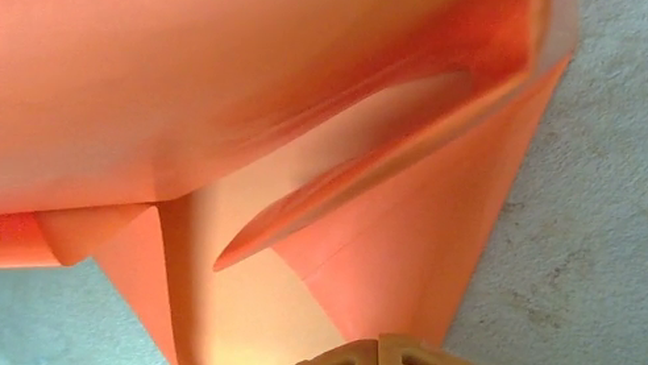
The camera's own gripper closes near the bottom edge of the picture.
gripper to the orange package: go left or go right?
Left.
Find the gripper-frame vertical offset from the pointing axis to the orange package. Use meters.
Up: 0.050 m.
